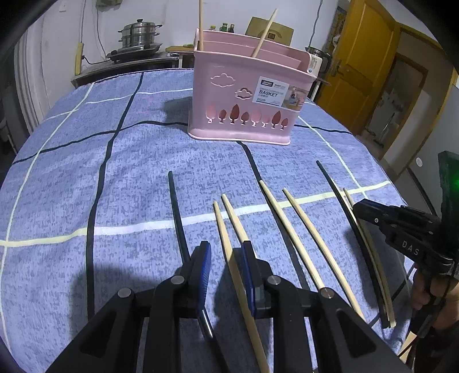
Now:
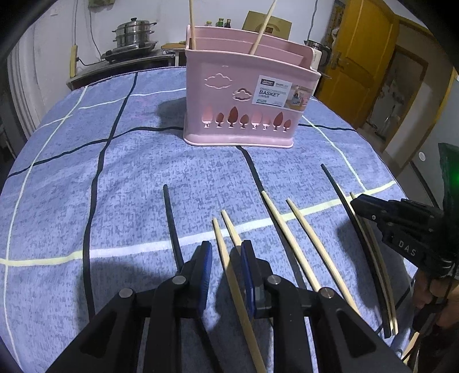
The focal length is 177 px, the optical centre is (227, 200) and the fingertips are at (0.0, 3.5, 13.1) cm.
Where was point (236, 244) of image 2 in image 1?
[235, 226]
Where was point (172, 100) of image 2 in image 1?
[177, 99]
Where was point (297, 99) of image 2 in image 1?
[293, 99]
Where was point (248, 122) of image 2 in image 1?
[249, 119]
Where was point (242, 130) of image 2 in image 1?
[242, 126]
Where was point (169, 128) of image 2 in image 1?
[174, 123]
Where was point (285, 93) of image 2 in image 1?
[283, 94]
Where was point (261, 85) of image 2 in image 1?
[261, 85]
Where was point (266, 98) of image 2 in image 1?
[265, 98]
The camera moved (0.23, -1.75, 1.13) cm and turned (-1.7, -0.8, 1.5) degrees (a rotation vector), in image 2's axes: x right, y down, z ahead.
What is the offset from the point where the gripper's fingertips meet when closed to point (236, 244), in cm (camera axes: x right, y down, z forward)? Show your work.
Same point in image 1: (235, 226)
Lens distortion: small
Corrected for the turn = (235, 226) rotated by (1.7, 0.8, -1.5) degrees = (238, 220)
Disparity in y = 220 - 244 = -24 px
Pixels from centre = 220 - 200 = 20 px
Depth = (focal length × move down - pixels from centre × move ahead) / disparity = (177 × (-1.75) - 20 × 1.13) / (-24) = (-309.75 - 22.6) / (-24) = -332.35 / (-24) = 13.8 cm
Right of the camera = (x - centre x) × depth / focal length = (236 - 227) × 13.8 / 177 = 0.7 cm
Down from the camera = (y - centre y) × depth / focal length = (244 - 200) × 13.8 / 177 = 3.4 cm
Offset = (right, down, depth) - fingertips = (0.7, 3.4, 13.8) - (0.0, 3.5, 13.1) = (0.7, -0.1, 0.7) cm
If I closed now, would that point be between the fingertips? maybe
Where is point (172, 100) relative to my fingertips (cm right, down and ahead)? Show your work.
Same point in image 1: (177, 99)
Lens distortion: too large to triangulate
Estimated depth ≈ 25.9 cm
Right of the camera ≈ -9.5 cm
Down from the camera ≈ -17.4 cm
Offset = (right, down, depth) - fingertips = (-9.5, -17.4, 25.9) - (0.0, 3.5, 13.1) = (-9.5, -20.9, 12.8) cm
If I closed now, would that point be between the fingertips? no
